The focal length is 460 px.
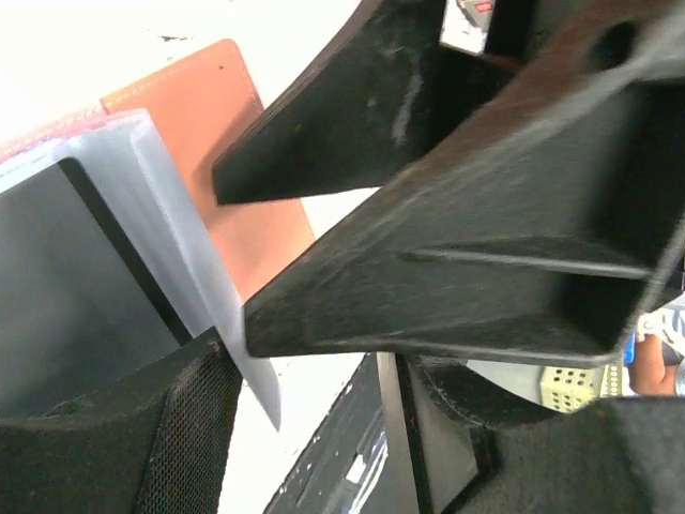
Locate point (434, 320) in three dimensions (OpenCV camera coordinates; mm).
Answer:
(20, 14, 101)

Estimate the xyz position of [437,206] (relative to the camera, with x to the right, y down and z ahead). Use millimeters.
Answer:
(17, -9, 85)

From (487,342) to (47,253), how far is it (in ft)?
0.381

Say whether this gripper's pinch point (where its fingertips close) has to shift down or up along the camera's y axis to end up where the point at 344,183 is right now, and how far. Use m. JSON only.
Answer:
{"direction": "up", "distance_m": 0.046}

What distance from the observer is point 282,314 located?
0.089m

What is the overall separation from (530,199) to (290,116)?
84 millimetres

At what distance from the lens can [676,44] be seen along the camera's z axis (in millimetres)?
71

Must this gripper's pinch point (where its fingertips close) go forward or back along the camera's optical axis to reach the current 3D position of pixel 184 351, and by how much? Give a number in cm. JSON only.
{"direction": "back", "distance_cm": 4.4}

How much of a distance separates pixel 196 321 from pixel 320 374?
0.102 metres

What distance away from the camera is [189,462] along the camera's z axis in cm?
8.5

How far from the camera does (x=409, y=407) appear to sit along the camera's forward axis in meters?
0.092

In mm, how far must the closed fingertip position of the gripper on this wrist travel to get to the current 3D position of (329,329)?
56

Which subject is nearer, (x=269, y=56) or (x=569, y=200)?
(x=569, y=200)

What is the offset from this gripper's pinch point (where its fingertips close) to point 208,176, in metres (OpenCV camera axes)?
(-0.039, -0.050, 0.018)

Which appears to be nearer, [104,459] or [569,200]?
[104,459]

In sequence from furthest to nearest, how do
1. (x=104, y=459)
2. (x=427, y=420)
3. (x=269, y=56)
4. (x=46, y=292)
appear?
(x=269, y=56), (x=46, y=292), (x=427, y=420), (x=104, y=459)

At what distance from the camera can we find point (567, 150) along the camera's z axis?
0.087 m

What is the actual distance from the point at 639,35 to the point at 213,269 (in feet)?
0.396

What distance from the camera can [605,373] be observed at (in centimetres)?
65.9

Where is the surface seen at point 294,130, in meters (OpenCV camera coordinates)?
(-0.015, -0.041, 0.149)

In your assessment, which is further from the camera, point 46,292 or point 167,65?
point 167,65

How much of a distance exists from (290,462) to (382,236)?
17.7 cm

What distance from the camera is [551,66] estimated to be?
7.7 cm

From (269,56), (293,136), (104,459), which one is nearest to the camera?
(104,459)

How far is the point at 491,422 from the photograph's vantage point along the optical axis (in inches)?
2.46

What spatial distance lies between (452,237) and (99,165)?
0.341 feet

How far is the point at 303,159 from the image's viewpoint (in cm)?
15.6
